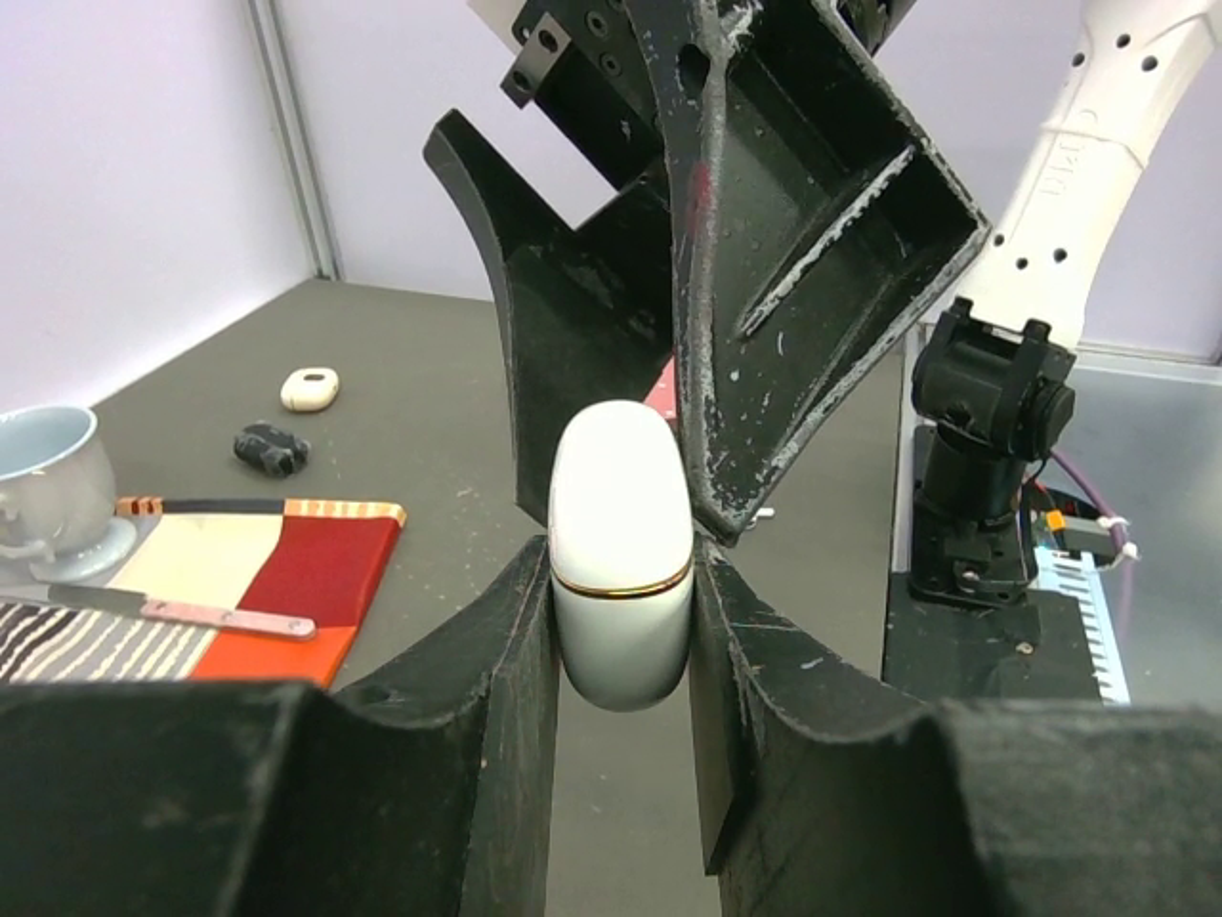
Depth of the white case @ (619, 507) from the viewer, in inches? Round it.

Approx. 5 inches.

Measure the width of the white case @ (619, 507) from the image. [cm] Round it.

Approx. 2 centimetres.

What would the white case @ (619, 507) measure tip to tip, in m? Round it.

Approx. 0.05 metres.

